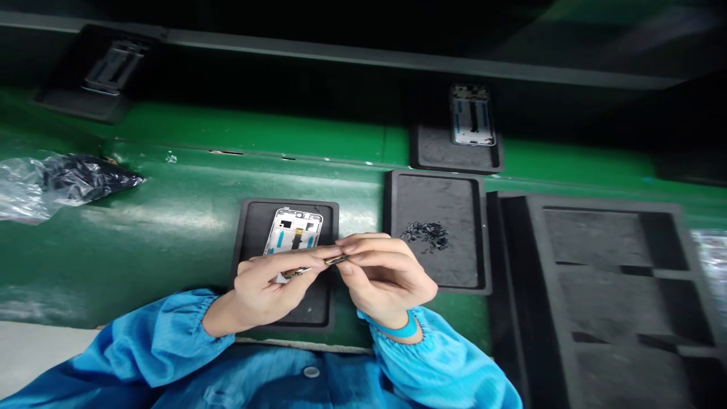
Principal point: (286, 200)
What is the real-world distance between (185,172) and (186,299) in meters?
0.26

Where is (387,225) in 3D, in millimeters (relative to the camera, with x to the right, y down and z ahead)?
(167, 55, 292)

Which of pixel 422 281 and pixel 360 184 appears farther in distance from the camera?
pixel 360 184

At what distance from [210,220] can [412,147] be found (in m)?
0.41

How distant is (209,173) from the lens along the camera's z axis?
1.038 feet

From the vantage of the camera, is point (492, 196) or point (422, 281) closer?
point (422, 281)

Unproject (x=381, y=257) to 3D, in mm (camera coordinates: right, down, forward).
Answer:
(81, 65, 150)

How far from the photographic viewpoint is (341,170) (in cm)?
31.8

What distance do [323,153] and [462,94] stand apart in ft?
1.05

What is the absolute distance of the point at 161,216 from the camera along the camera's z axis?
1.001 ft

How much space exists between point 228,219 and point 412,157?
14.38 inches

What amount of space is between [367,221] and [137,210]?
0.40 metres

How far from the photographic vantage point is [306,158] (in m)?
0.33

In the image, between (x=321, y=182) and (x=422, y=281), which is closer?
(x=422, y=281)

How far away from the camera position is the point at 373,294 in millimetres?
159

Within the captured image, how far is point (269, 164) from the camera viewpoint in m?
0.32

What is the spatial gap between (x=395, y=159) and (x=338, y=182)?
0.424ft

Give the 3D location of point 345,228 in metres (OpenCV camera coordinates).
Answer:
(0.102, 0.065, 0.302)

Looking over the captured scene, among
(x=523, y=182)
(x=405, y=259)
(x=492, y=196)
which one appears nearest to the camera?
(x=405, y=259)

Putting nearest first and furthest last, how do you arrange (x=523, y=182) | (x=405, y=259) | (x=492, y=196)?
(x=405, y=259), (x=492, y=196), (x=523, y=182)

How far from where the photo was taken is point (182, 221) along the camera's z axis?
30.3cm

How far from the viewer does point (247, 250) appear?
277 mm

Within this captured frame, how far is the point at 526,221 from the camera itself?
25.7 centimetres
